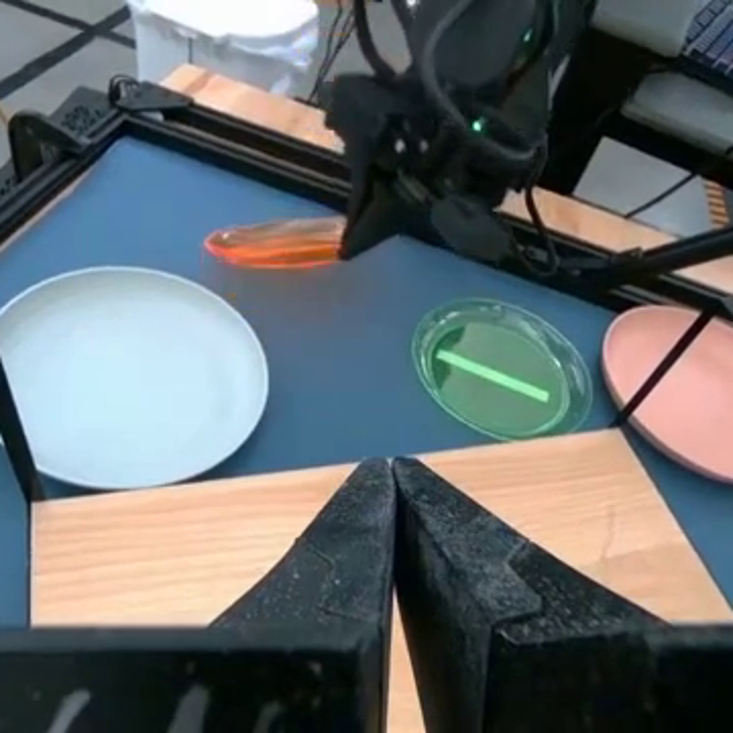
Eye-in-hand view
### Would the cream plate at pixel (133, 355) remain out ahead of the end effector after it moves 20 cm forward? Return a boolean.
True

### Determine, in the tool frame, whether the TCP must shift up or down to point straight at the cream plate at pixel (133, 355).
Down

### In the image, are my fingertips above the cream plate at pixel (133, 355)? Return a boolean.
False

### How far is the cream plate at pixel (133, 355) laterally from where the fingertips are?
16.3 cm to the left

